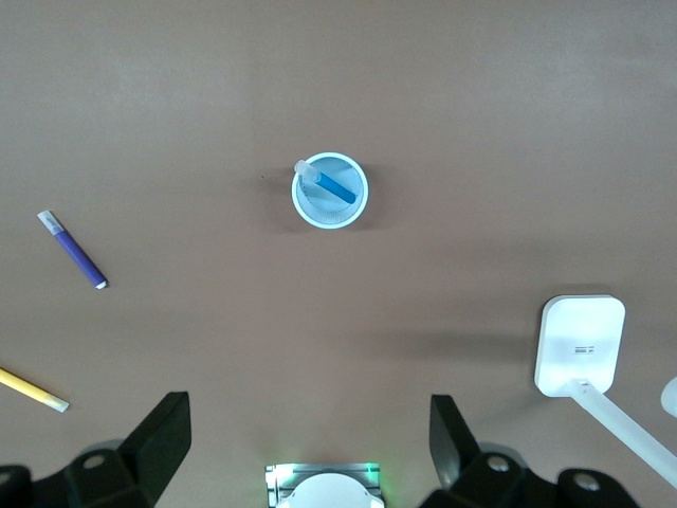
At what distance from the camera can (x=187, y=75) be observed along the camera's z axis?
540 millimetres

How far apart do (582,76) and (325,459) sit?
70.3 centimetres

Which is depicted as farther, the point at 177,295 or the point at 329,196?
the point at 177,295

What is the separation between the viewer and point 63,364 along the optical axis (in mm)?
650

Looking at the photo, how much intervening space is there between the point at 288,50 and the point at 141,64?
0.641ft

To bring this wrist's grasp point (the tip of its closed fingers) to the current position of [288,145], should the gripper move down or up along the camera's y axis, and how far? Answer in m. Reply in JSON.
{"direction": "up", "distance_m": 0.211}

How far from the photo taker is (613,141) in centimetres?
56.3

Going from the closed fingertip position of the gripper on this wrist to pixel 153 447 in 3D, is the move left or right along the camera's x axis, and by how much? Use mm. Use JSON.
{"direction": "left", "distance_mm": 45}

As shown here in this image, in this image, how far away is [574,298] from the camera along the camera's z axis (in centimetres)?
61.1

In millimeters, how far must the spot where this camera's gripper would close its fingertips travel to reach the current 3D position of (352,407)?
544

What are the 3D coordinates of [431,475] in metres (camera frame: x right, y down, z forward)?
(0.157, 0.384, 0.709)

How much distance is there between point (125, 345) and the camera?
2.105ft

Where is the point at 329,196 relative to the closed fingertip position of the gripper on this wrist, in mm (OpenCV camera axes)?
(-5, -144, 417)

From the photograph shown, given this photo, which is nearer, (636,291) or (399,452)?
(636,291)

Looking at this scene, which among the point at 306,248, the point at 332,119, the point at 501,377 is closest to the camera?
the point at 332,119

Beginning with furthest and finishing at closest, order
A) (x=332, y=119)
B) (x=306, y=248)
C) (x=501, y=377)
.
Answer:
(x=501, y=377)
(x=306, y=248)
(x=332, y=119)

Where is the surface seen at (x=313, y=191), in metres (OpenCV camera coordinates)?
(-0.038, -0.091, 0.577)

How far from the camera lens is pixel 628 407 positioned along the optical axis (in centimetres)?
67.5

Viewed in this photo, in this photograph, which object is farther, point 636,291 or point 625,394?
point 625,394

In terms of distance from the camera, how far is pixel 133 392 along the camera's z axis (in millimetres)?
664

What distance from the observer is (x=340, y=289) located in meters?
0.62

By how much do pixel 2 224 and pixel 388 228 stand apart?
0.56 metres

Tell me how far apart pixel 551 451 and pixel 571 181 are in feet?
1.50

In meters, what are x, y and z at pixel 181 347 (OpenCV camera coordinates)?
(-0.252, 0.145, 0.643)

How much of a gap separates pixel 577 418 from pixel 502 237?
34.9 cm

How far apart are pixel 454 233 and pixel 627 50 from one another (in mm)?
325

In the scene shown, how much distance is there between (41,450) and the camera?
69.2 cm
